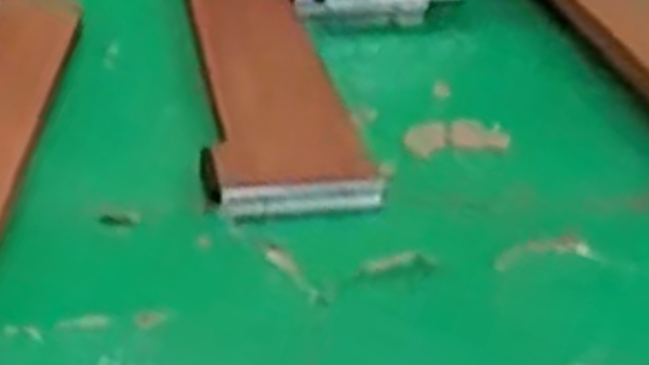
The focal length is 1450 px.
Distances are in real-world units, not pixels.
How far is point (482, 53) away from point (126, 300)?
258mm

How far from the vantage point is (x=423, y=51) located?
78.4 centimetres

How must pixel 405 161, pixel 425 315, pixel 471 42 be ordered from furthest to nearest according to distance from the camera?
pixel 471 42, pixel 405 161, pixel 425 315

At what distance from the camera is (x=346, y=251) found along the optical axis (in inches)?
26.04

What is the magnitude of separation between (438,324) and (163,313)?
0.12m

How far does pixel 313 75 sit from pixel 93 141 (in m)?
0.13

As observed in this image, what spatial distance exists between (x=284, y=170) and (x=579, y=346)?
6.37 inches

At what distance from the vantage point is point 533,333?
25.10 inches

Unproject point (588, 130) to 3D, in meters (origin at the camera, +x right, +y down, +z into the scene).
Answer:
(0.133, -0.026, 0.750)

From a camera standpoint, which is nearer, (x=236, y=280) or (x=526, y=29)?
(x=236, y=280)

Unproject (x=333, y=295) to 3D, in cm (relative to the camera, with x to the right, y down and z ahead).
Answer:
(0.4, 5.0, 64.3)

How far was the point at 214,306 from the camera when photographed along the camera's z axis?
636mm

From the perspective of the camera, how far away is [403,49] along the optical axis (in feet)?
2.58

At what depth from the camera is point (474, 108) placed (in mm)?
757

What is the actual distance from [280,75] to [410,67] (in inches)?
2.88

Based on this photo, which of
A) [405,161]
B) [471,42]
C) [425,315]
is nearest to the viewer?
[425,315]

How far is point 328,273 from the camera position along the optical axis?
652 mm

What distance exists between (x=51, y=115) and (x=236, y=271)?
0.437ft

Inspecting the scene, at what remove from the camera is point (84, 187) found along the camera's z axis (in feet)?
2.21

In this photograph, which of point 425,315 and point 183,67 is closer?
point 425,315

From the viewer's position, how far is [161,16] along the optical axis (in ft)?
2.55

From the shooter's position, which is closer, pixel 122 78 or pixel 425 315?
pixel 425 315

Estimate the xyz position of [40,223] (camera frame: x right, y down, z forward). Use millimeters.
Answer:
(-129, 19, 655)
